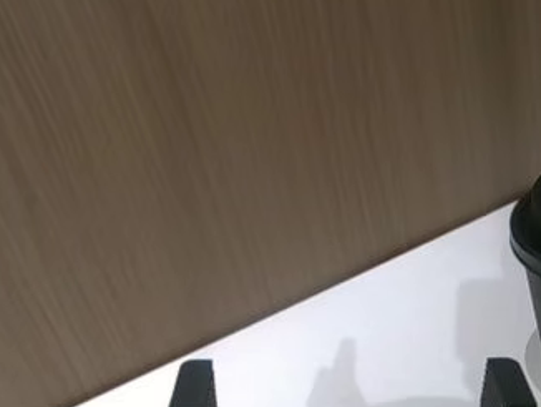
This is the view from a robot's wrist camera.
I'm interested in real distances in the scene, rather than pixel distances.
d(pixel [140, 235], pixel [87, 216]): 31mm
which farther pixel [140, 235] or pixel [438, 233]: pixel [438, 233]
lens-to-pixel [60, 171] distance: 345mm
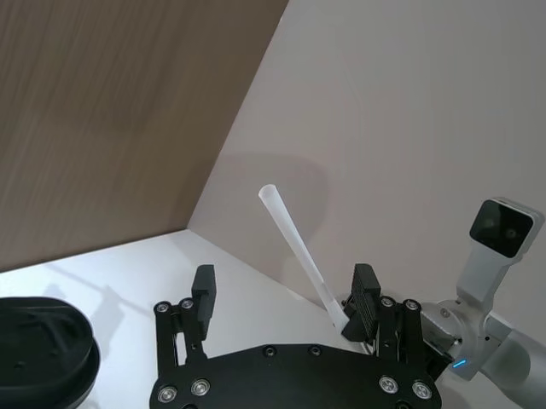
d(pixel [355, 377], pixel [231, 345]): 363mm
which farther pixel [231, 345] or pixel [186, 255]: pixel [186, 255]
lens-to-pixel [382, 139] distance: 669mm
